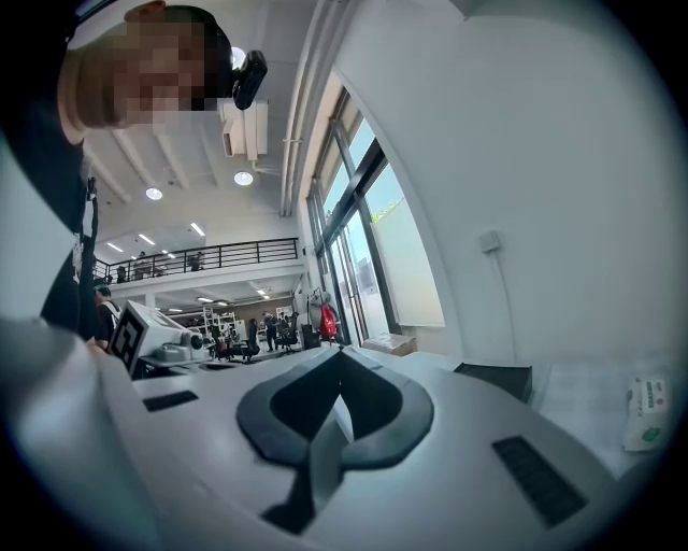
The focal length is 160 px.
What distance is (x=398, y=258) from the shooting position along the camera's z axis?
1722 mm

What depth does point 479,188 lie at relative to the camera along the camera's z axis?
591 mm

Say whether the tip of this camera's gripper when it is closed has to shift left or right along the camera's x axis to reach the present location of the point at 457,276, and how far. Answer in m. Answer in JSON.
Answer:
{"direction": "right", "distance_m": 0.642}

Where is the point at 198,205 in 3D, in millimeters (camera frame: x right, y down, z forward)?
(-5295, -2415, 4514)

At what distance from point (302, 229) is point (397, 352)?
431.7cm

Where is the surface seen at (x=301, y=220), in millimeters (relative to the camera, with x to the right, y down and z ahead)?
(-1268, -1554, 4738)

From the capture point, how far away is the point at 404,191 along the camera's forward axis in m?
1.038

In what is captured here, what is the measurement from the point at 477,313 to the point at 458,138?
931 millimetres

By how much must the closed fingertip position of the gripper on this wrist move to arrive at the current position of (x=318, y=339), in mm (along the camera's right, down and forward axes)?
(-515, 1413, 3188)

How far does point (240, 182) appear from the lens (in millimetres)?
4062

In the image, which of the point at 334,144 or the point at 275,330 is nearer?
the point at 334,144

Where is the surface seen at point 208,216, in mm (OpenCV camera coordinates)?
(-4792, -1922, 4616)

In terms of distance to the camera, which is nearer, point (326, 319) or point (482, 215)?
point (482, 215)

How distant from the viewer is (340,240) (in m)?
3.076

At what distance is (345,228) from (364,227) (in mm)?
821

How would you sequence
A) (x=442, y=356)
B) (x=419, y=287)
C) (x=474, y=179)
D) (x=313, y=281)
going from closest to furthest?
(x=474, y=179)
(x=442, y=356)
(x=419, y=287)
(x=313, y=281)

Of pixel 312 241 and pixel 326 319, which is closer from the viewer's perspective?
pixel 326 319

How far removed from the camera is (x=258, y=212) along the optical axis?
523.1 cm

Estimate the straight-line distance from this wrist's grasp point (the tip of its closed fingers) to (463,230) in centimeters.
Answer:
92.4

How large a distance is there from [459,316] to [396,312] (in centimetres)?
107.4

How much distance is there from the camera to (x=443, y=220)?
2.709 feet

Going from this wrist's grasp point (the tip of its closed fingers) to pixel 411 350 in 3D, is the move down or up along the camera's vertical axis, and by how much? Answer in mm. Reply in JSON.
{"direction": "down", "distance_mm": 626}

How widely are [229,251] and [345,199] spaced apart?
14.818 ft

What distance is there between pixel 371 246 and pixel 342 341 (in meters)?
2.287

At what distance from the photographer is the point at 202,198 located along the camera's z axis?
4.588 metres

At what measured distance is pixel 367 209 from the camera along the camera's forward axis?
83.24 inches

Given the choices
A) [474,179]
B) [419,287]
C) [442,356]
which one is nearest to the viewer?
[474,179]
